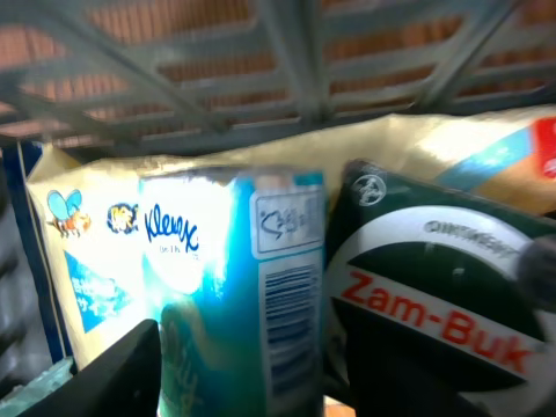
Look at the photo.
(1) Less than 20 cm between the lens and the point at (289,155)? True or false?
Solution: true
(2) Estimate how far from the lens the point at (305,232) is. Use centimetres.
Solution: 7.5 cm
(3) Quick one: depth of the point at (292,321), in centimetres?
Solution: 7.6 cm
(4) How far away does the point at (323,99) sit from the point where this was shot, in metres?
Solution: 0.105 m
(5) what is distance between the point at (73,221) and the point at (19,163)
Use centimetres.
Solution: 3.2 cm
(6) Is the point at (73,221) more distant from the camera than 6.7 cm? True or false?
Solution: true
